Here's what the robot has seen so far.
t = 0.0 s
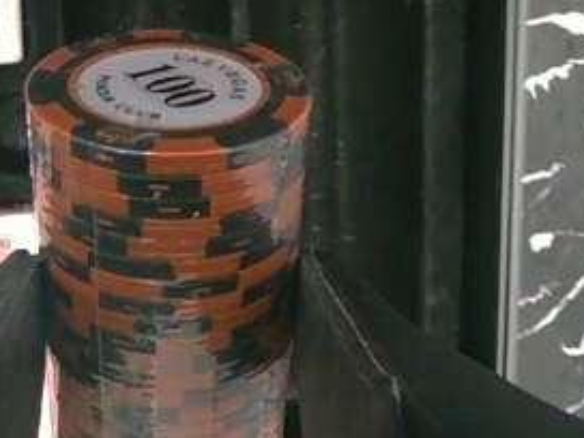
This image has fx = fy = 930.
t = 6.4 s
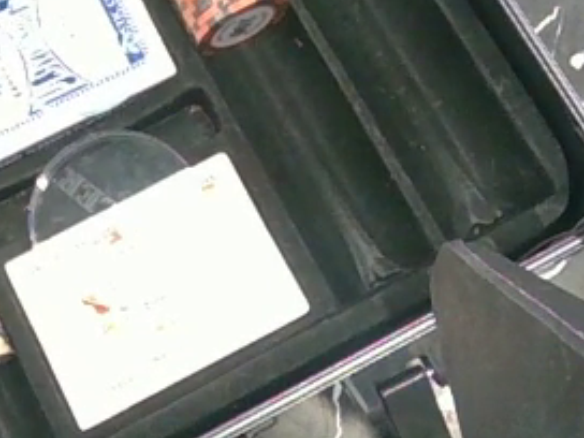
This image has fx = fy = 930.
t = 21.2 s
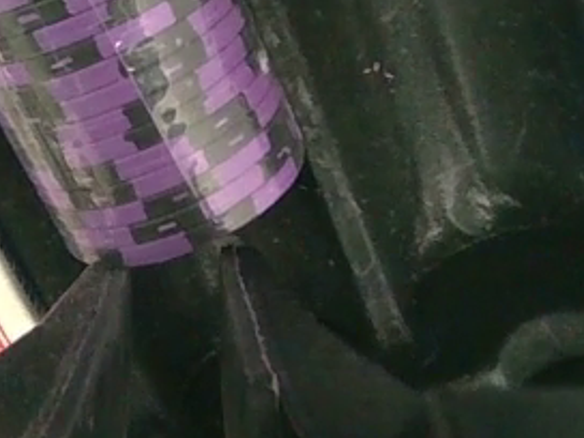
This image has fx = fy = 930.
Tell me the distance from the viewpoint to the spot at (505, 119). About 0.170 m.
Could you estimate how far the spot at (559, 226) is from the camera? About 0.176 m.
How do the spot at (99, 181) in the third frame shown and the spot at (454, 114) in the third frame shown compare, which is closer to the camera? The spot at (99, 181) in the third frame shown.
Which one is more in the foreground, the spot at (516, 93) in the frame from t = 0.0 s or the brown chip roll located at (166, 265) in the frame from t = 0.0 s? The brown chip roll located at (166, 265) in the frame from t = 0.0 s.
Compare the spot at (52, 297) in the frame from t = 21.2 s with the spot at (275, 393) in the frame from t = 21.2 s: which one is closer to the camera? The spot at (275, 393) in the frame from t = 21.2 s.
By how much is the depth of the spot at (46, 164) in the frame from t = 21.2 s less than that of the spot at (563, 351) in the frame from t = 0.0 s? 0.180 m.
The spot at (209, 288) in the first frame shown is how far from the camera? About 0.125 m.
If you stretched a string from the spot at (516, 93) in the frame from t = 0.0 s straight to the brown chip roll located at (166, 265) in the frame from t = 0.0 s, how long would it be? About 0.125 m.
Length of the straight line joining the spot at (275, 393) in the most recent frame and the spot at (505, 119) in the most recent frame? About 0.096 m.
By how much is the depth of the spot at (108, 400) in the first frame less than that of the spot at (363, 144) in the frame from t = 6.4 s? 0.221 m.
